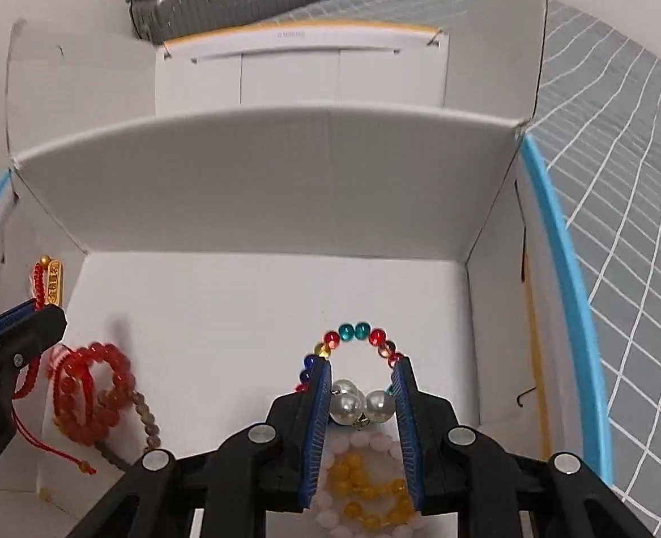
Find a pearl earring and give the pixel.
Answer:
[356,404]

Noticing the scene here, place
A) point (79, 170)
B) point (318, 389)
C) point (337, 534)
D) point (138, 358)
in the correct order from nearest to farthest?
point (318, 389) → point (337, 534) → point (79, 170) → point (138, 358)

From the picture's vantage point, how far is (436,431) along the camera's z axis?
0.259 ft

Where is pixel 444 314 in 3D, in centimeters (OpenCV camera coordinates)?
(7.3, 2.9, 21.4)

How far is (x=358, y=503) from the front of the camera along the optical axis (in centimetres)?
15.7

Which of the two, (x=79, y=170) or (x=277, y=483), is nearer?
(x=277, y=483)

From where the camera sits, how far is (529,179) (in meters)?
0.128

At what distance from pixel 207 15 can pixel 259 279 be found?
677mm

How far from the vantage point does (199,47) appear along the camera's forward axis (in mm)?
326

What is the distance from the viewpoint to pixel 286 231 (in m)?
0.223

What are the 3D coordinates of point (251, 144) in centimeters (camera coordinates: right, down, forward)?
(-4.0, -6.2, 16.4)

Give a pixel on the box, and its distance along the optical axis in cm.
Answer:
(265, 179), 18.5 cm

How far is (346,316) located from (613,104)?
60.8 centimetres

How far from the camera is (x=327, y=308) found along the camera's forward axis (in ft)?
0.728

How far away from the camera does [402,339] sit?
20.7 centimetres

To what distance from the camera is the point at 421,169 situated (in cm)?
16.7

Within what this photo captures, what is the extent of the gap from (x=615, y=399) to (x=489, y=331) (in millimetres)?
117

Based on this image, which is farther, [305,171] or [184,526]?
[305,171]
